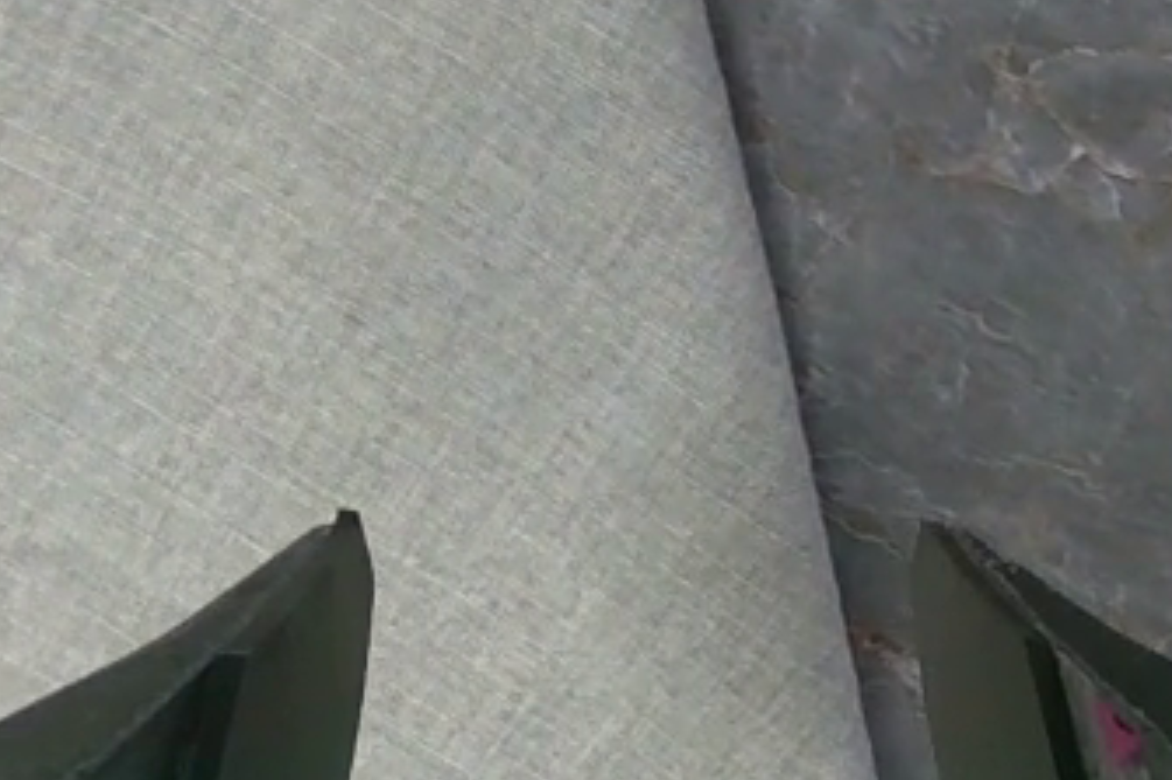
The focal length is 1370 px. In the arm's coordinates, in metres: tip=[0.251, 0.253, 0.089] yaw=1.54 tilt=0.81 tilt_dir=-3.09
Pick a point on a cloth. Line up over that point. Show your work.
Cloth: pixel (141, 113)
Going straight down, the gripper lands at: (683, 472)
Offset right in the image ≈ -0.089 m
Offset up in the image ≈ 0.059 m
Image right, in the arm's axes = (cos(yaw), sin(yaw)) = (cos(1.54), sin(1.54)) = (0.031, 1.000)
Image up, in the arm's axes = (-sin(yaw), cos(yaw)) = (-1.000, 0.031)
Move = offset right × image right + offset up × image up = -0.089 × (0.031, 1.000) + 0.059 × (-1.000, 0.031) = (-0.062, -0.087) m
New position = tip + move = (0.251, 0.253) + (-0.062, -0.087) = (0.189, 0.166) m
Length of the move = √((-0.062)² + (-0.087)²) = 0.107 m
Lined up to begin with (within 0.02 m)? 0.107 ≥ 0.02, so no
